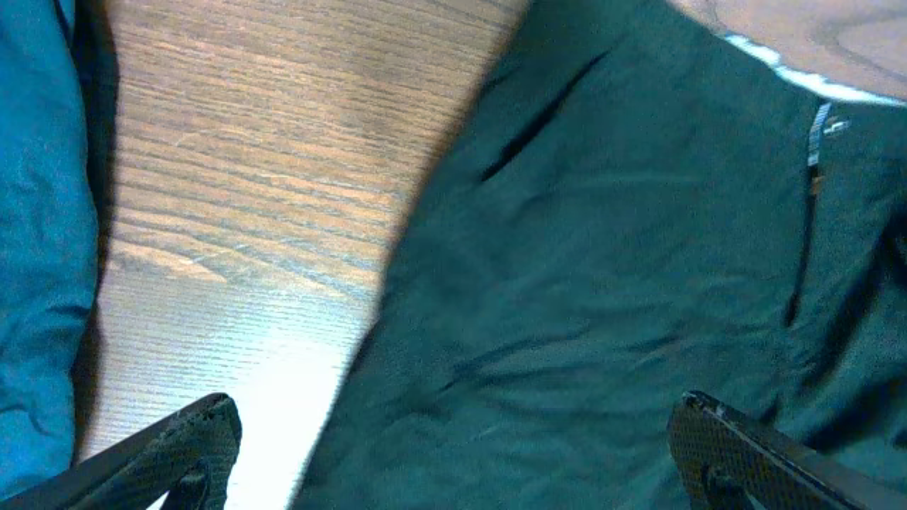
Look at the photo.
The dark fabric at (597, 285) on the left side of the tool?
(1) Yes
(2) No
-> 2
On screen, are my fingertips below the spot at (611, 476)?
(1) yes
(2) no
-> 2
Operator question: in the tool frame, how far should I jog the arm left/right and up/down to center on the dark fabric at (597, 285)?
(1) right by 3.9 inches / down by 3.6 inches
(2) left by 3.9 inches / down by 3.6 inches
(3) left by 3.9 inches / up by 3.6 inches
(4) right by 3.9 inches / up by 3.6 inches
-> 1
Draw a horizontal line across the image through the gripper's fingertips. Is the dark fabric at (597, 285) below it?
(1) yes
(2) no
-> 2
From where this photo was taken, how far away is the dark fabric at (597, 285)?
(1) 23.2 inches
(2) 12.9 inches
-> 2
